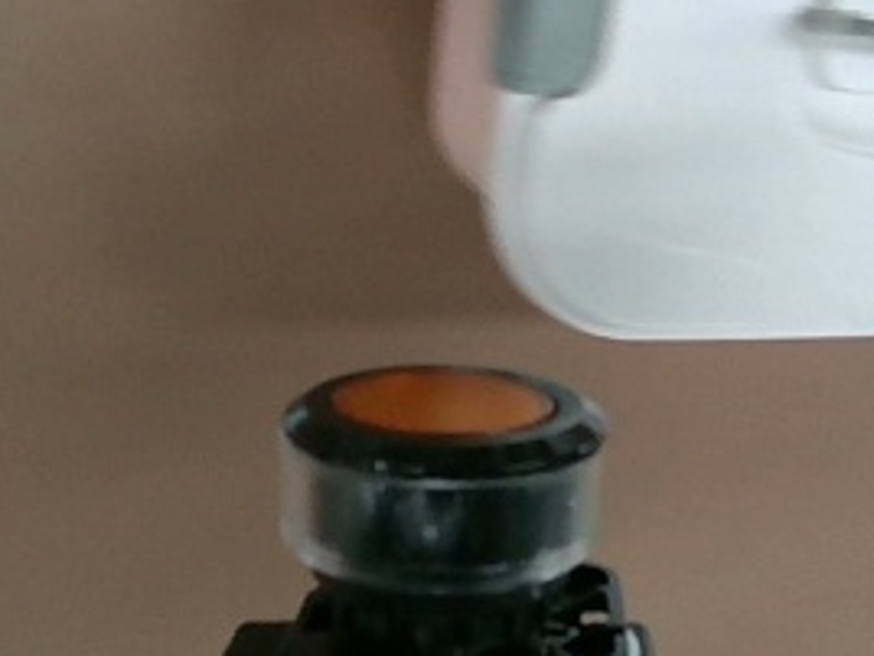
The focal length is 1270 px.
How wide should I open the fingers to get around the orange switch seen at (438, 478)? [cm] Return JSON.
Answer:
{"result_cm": 3.3}
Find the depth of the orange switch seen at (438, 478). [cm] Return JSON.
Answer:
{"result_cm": 12.7}
